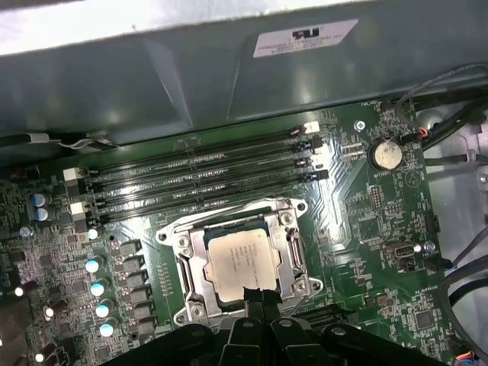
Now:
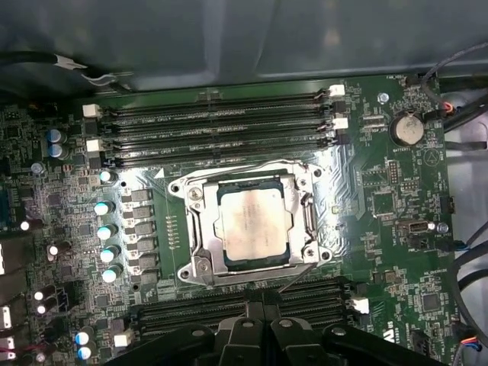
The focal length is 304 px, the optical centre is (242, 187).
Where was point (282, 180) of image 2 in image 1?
[266, 218]
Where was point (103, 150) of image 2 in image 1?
[87, 211]
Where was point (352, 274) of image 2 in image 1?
[345, 301]
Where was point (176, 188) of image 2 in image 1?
[164, 237]
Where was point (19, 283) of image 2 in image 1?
[20, 345]
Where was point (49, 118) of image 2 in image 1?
[32, 181]
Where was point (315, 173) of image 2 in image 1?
[298, 207]
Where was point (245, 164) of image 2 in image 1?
[229, 206]
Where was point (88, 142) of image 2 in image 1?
[71, 205]
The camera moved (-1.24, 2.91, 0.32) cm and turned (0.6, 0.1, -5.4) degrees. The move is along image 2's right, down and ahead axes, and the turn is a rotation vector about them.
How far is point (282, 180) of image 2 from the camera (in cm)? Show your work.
Match in image 1: (266, 218)
Lens distortion: small
Corrected for the turn = (266, 218) rotated by (-0.6, -0.1, 5.4) degrees = (262, 223)
Parallax in y = 223 − 180 = 43 px
Pixels from centre = 223 − 187 = 36 px
Depth = (focal length × move down − pixels from centre × move ahead) / parallax = (304 × 2.91 − 36 × 0.32) / 43 = (884.64 − 11.52) / 43 = 873.12 / 43 = 20.3 cm
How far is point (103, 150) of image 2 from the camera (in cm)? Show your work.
Match in image 1: (87, 211)
Lens distortion: small
Corrected for the turn = (87, 211) rotated by (-0.6, -0.1, 5.4) degrees = (85, 199)
Parallax in y = 199 − 150 = 49 px
Pixels from centre = 199 − 187 = 12 px
Depth = (focal length × move down − pixels from centre × move ahead) / parallax = (304 × 2.91 − 12 × 0.32) / 49 = (884.64 − 3.84) / 49 = 880.8 / 49 = 18.0 cm
